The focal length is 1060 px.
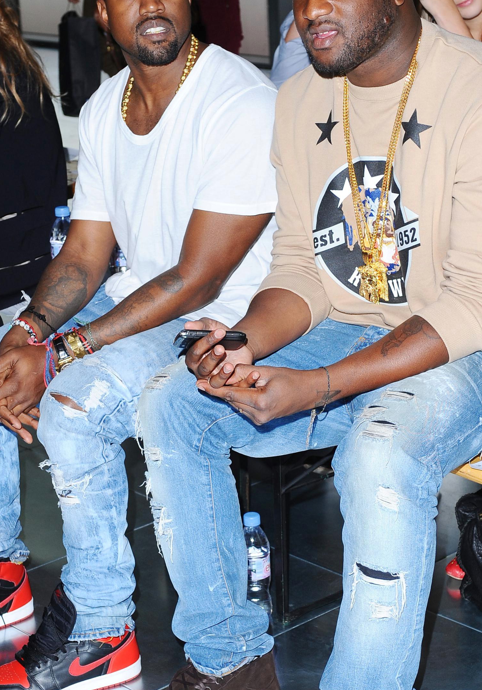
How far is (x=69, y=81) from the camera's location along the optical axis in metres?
5.27

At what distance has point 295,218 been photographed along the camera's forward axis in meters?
2.30

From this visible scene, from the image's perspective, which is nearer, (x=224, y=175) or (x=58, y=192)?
(x=224, y=175)

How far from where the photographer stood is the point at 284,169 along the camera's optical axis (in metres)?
2.30

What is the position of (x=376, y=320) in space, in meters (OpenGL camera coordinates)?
(0.29, 0.05, -2.25)

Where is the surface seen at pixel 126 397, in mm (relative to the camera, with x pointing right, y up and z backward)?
(-241, -111, -2215)

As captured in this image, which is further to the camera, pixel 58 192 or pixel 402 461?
pixel 58 192

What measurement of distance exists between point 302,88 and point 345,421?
73 centimetres

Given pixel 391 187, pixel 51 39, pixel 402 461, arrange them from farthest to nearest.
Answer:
pixel 51 39
pixel 391 187
pixel 402 461

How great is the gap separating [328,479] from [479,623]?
912mm

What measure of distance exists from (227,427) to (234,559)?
28 cm

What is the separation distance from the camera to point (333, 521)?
2997mm

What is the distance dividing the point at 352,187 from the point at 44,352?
781 millimetres

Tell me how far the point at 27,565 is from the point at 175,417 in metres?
1.02

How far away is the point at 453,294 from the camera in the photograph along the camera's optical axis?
6.47 feet

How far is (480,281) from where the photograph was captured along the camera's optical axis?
77.1 inches

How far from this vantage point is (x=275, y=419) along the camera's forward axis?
6.99ft

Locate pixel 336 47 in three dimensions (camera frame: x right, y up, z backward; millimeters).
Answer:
(187, 584, -2091)

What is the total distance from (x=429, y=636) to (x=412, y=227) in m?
0.97

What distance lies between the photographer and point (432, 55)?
6.91ft

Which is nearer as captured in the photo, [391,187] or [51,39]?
[391,187]

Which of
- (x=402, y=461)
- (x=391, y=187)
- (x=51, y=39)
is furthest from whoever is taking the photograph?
(x=51, y=39)

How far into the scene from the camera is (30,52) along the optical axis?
124 inches
